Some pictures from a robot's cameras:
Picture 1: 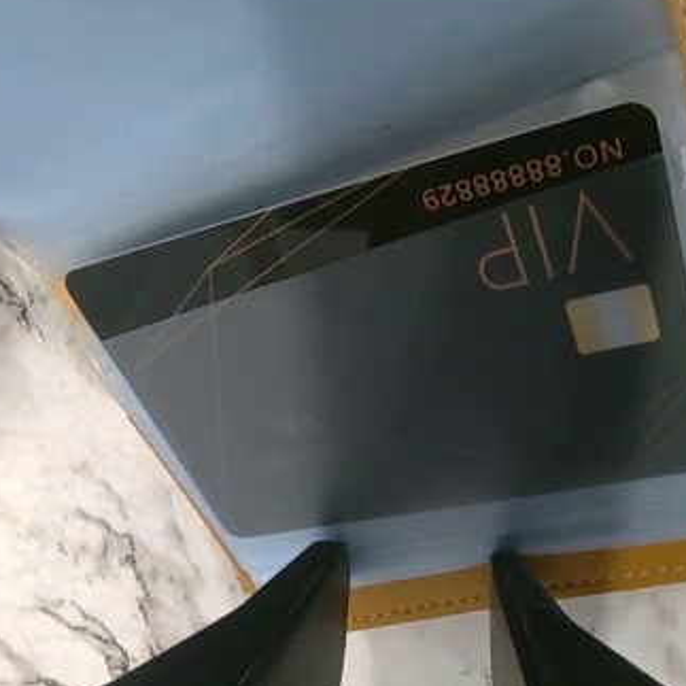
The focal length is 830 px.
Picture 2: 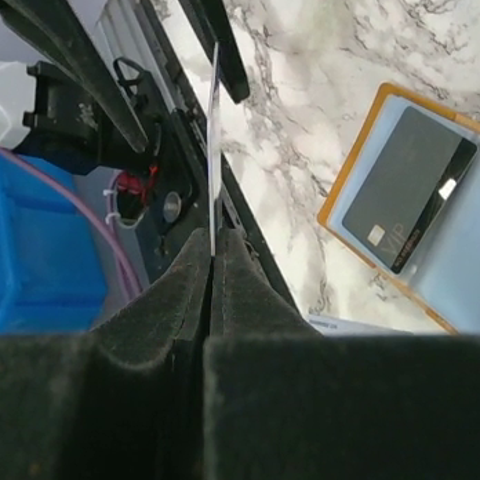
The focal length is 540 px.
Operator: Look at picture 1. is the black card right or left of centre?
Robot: right
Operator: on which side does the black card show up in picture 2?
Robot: right
